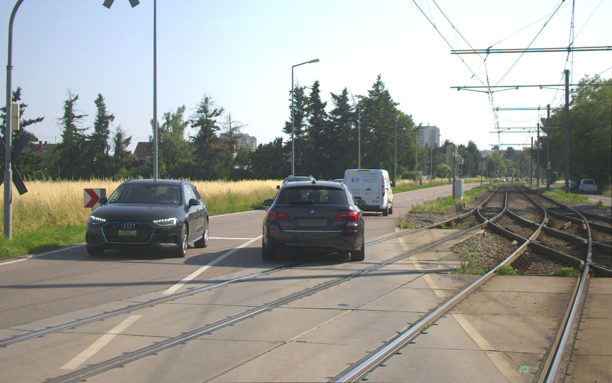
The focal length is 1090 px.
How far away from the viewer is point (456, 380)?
8.23 m

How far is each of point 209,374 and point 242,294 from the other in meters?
5.53

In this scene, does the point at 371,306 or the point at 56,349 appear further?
the point at 371,306

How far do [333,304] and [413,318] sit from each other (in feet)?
4.87

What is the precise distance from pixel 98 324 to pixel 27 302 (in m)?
1.94

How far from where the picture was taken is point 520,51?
4948cm

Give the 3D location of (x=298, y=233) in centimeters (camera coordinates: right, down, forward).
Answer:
(-10, 77, 1859)

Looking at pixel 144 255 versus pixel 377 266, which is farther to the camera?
pixel 144 255

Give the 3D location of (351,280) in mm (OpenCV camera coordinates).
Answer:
(696, 1365, 16173)

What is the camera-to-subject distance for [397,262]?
19473 millimetres

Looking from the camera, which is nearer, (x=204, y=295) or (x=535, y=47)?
(x=204, y=295)

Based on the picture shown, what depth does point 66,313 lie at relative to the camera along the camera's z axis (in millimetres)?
12144

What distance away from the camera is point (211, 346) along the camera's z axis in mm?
9815

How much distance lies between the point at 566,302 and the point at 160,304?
16.3 feet

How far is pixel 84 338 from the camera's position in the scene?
10.4 meters

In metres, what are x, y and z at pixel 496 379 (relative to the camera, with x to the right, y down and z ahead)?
(1.46, 1.44, 8.26)

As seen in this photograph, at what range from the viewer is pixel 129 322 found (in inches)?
448

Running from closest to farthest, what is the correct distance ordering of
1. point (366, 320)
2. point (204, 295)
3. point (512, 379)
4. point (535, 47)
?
point (512, 379), point (366, 320), point (204, 295), point (535, 47)

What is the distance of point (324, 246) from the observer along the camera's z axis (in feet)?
61.3

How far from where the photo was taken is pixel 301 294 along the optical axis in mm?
14145

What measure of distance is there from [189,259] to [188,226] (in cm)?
104

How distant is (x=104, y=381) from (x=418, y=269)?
1036 cm

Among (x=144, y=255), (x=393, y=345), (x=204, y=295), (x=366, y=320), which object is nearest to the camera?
(x=393, y=345)
